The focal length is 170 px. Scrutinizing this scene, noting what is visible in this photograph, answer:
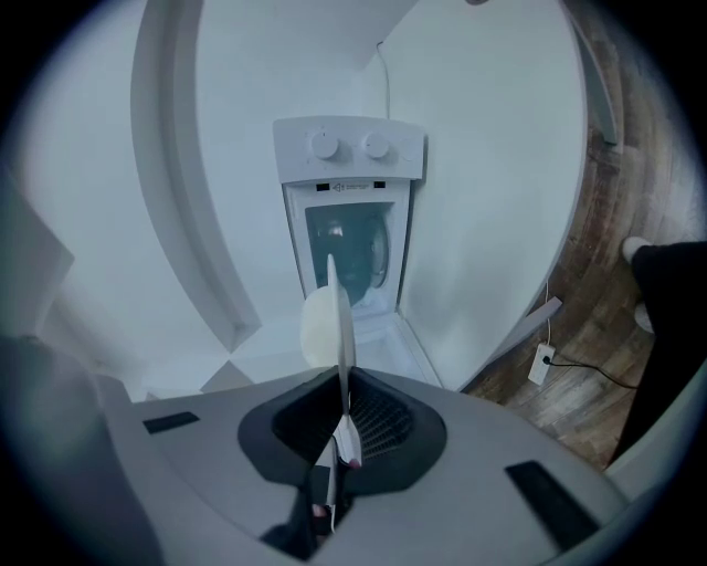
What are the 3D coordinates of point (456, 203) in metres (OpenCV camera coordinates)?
(0.160, -0.123, 0.220)

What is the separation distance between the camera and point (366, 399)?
0.087m

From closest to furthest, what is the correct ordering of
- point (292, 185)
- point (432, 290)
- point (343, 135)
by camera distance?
point (343, 135), point (292, 185), point (432, 290)

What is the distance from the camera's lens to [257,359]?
677 mm

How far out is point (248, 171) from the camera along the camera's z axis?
17.44 inches

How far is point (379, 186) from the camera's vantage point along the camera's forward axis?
277 millimetres

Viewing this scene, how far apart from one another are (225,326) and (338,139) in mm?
873

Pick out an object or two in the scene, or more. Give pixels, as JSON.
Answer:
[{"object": "food", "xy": [314, 326]}, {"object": "plate", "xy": [330, 305]}]

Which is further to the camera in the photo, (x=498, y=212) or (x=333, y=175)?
(x=333, y=175)

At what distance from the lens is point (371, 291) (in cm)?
52.2

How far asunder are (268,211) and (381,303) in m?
0.500

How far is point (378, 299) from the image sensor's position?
0.469 meters

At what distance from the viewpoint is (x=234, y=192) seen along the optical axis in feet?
1.531

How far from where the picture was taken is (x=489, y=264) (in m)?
0.187

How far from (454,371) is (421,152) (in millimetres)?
408

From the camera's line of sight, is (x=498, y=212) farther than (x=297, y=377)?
Yes

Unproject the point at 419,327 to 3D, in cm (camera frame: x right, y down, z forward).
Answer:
(16.1, 10.9, 38.6)

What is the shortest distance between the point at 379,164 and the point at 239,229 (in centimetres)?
56.0
